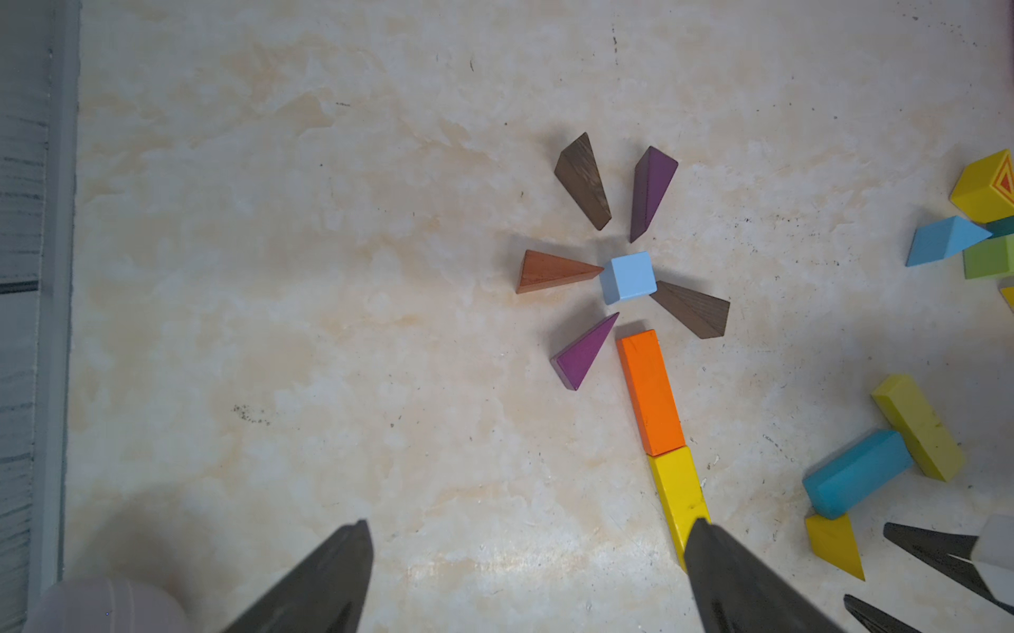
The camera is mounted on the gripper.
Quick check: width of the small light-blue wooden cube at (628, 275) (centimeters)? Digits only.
3.7
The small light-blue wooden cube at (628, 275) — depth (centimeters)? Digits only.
26.0
